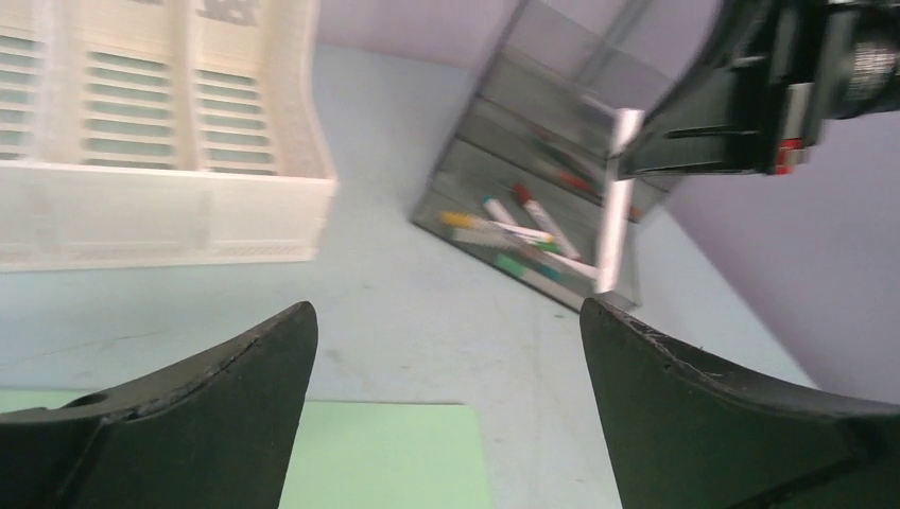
- Trimming one side off the image so that the white file rack near x=167, y=196 stays in, which side goes, the right or left?
[a] left
[b] right
- b
- To set a cup down right next to the white file rack near x=167, y=196, which side of the image should it go on, right or left?
[a] left
[b] right
- a
